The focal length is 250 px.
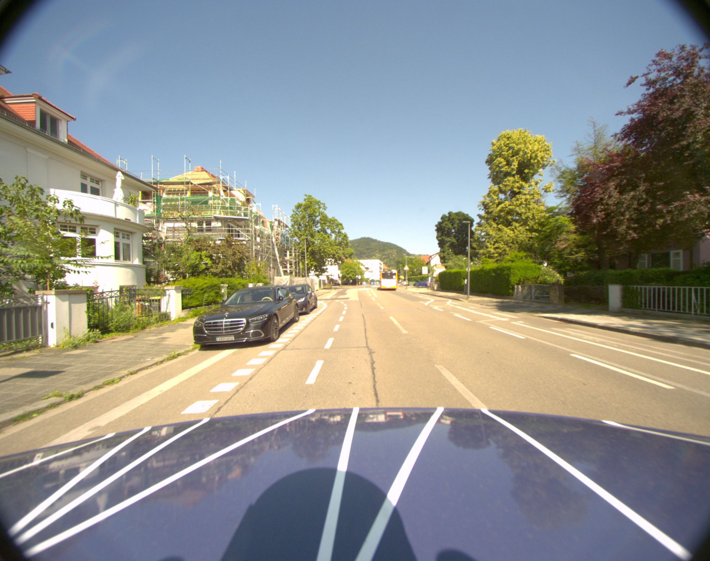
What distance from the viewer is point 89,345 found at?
6364 millimetres

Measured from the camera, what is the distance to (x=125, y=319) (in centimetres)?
766

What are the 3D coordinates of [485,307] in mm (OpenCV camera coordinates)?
(7829, 1467, 15153)

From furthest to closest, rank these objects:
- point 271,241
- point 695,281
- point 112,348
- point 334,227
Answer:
1. point 334,227
2. point 271,241
3. point 695,281
4. point 112,348

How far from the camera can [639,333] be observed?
7.28 metres

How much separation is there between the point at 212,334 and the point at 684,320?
14.4 meters

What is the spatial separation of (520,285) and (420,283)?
40315mm

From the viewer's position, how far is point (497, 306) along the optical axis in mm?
15398

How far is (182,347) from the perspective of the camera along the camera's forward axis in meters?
6.91

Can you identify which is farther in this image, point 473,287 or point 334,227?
point 334,227

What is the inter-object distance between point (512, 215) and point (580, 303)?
1848 centimetres

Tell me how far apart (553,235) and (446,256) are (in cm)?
1872

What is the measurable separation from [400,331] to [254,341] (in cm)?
452

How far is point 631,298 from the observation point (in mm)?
9903

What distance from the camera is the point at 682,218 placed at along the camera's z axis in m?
7.40

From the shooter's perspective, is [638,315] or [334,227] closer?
[638,315]

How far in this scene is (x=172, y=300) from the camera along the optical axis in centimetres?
986

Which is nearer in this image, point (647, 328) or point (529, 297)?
point (647, 328)

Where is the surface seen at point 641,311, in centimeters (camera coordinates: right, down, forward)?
(1114, 109, 974)

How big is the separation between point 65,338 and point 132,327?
180cm

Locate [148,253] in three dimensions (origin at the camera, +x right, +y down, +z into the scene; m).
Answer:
(-14.96, -2.13, 17.94)

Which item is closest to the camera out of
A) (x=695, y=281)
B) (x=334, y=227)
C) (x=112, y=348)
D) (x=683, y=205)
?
(x=112, y=348)

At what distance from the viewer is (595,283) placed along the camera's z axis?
17653mm
